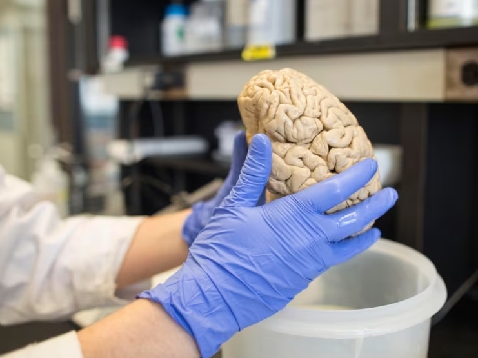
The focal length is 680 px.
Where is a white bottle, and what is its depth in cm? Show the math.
Pixel: (173, 30)
Endpoints: (171, 55), (175, 4)
Size in pixels = sqrt((175 - 171)^2 + (55 - 4)^2) = 51 px
True size ≈ 13.4 cm
Depth = focal length * true size / size in pixels = 680 * 13.4 / 51 = 178.7 cm
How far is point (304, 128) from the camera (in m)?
0.886
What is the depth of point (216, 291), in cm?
83.0
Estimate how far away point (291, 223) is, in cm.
84.8
